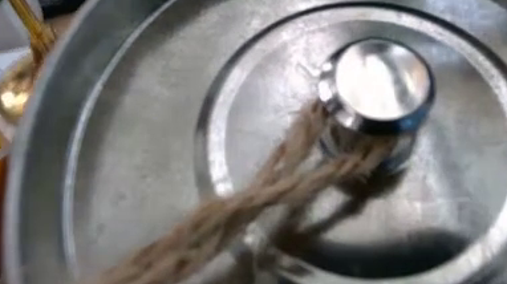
* **the gold holder seen at (x=12, y=92) left-right relation to gripper:** Left.
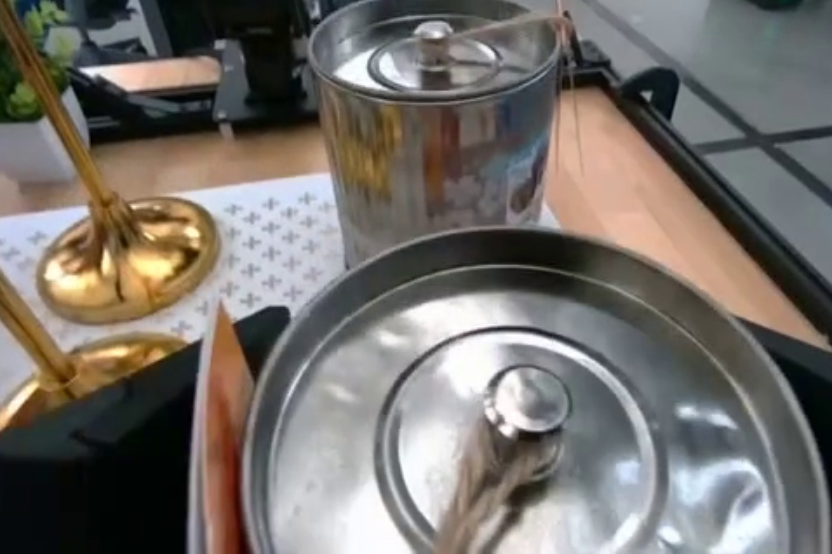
* **the gold holder seen at (x=122, y=265) left-right relation to gripper:** Left.
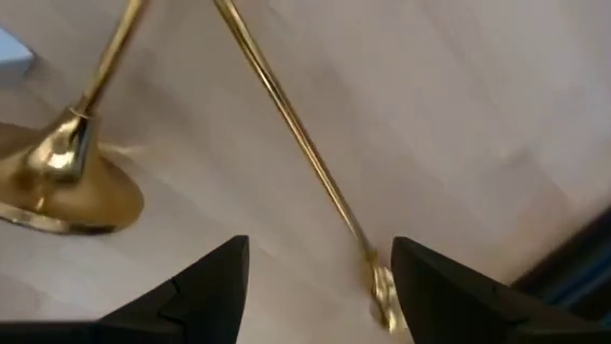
* **the gold candle stick holder seen at (x=50, y=181) left-right relation to gripper:** Left.
